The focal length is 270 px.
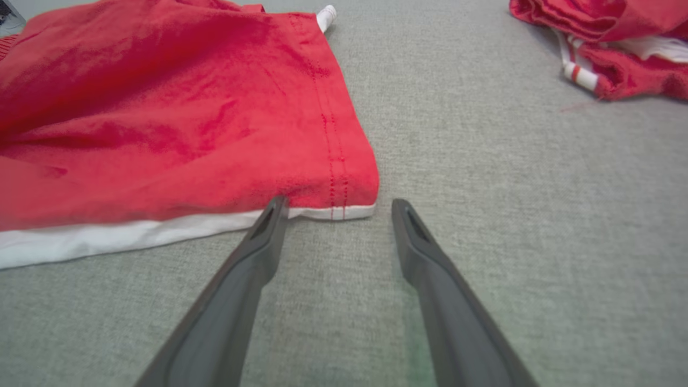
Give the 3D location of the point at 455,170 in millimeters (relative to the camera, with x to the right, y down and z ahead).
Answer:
(52, -8, 121)

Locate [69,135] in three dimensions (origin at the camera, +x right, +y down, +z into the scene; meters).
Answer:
(-0.148, -0.028, 0.136)

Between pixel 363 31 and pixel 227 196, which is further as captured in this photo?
pixel 363 31

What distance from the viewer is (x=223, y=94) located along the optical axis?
5.98 inches

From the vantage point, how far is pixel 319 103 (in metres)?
0.145

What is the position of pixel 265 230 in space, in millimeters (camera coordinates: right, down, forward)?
(-25, 14, 86)

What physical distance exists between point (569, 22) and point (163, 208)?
261 millimetres

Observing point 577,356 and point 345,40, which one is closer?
point 577,356

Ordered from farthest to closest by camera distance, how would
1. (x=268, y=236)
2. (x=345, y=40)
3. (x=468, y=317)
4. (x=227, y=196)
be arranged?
(x=345, y=40), (x=227, y=196), (x=268, y=236), (x=468, y=317)

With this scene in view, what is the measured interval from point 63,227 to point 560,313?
0.201 meters

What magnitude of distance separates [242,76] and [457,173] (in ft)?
0.436

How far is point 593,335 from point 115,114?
0.758 ft

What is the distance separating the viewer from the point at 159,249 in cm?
11.0

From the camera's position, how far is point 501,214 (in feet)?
0.350

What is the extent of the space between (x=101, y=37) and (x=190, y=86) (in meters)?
0.043

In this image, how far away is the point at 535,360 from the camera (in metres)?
0.078

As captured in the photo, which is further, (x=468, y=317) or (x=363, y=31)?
(x=363, y=31)

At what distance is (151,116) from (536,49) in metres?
0.254

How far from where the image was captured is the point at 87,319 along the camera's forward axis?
0.096m

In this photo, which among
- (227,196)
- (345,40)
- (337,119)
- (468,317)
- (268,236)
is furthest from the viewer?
(345,40)

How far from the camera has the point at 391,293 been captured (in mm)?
93

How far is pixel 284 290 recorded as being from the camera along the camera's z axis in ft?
0.315

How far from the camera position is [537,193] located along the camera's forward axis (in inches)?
4.38
